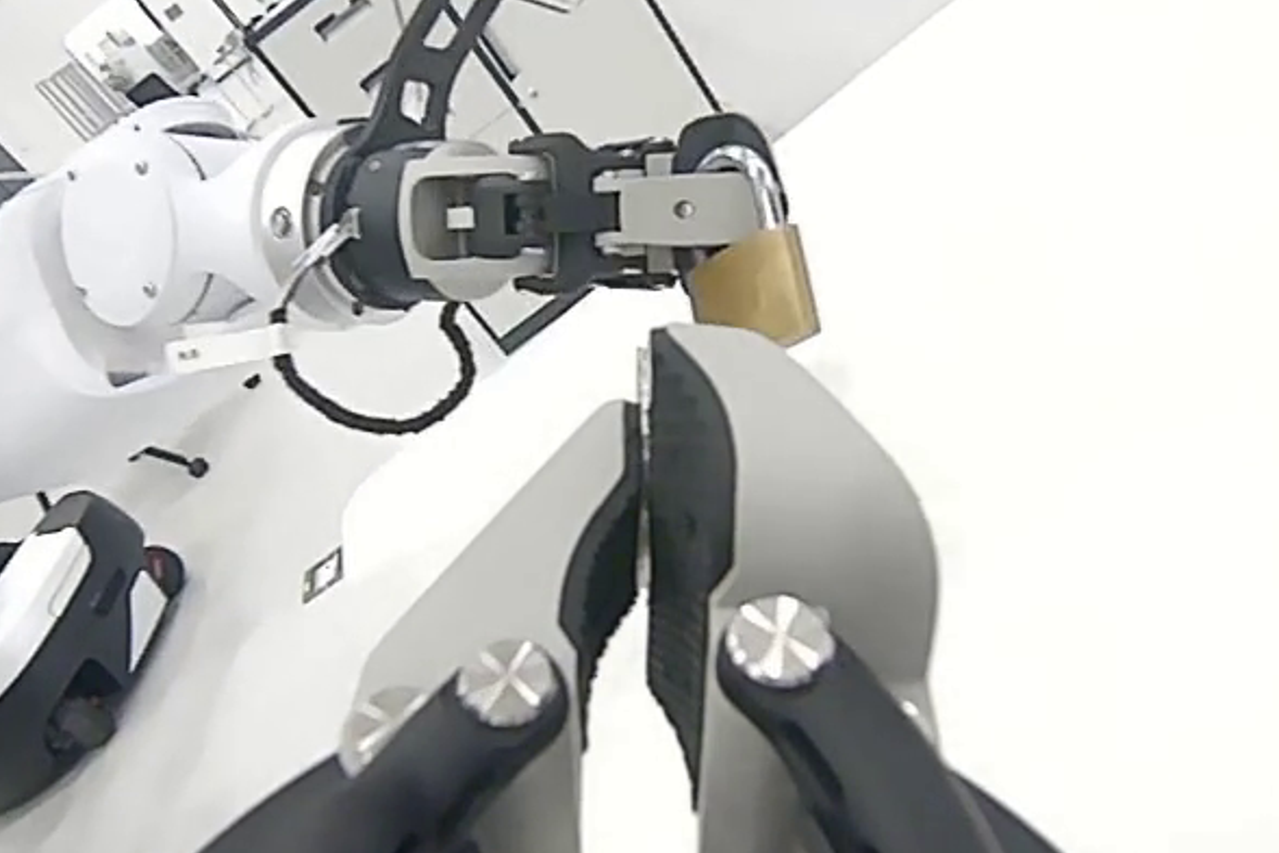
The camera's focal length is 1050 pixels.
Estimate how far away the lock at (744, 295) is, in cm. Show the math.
True size ≈ 3.6 cm
Edge pixels: (694, 305), (811, 282)
Size in pixels = √((811 - 694)² + (305 - 282)²) = 119 px
Distance from the camera = focal length × true size / size in pixels = 1050 × 3.6 / 119 = 31.8 cm
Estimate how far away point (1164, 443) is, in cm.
32.8
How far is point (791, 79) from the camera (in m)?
2.658
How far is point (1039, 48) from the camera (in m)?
0.546
